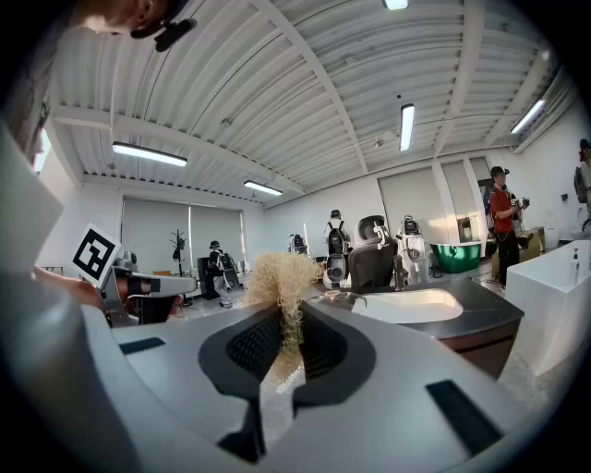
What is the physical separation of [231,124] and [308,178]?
2.56 meters

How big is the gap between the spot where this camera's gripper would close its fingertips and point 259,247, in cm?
489.8

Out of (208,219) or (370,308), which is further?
(208,219)

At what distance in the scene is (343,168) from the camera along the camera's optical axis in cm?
336.6

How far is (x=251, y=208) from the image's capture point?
4.81 meters

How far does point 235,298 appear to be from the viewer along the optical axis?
3026 mm

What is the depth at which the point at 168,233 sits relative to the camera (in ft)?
9.09

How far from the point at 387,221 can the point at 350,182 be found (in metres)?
1.48

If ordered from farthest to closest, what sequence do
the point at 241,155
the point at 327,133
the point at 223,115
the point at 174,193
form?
the point at 174,193
the point at 241,155
the point at 327,133
the point at 223,115

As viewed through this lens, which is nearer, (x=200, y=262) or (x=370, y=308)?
(x=370, y=308)

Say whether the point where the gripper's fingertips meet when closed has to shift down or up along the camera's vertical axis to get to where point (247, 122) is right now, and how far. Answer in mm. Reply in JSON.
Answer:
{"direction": "up", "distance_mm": 1658}

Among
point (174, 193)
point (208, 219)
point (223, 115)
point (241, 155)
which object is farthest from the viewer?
point (208, 219)

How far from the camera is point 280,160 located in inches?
110.26

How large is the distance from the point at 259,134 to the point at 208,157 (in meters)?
1.14

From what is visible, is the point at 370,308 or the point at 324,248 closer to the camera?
the point at 370,308

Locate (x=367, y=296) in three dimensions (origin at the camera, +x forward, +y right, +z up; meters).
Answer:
(0.648, 0.390, -0.336)

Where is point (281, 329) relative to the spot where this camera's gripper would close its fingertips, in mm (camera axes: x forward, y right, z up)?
(-11, -3, -22)

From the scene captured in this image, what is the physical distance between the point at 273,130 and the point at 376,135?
1.90 meters

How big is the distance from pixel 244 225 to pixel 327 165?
3153mm

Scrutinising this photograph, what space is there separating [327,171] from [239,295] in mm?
3971

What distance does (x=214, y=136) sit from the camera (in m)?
1.77

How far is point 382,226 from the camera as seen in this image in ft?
2.70

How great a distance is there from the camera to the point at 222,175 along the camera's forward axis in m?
2.96

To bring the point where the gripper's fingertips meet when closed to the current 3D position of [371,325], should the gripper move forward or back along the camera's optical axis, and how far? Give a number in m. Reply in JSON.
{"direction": "back", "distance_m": 0.048}

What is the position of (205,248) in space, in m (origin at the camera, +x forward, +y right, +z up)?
(3.580, -2.534, -0.473)

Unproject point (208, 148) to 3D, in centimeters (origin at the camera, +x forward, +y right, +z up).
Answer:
(188.2, -141.9, 139.3)

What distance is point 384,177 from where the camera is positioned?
3199 millimetres
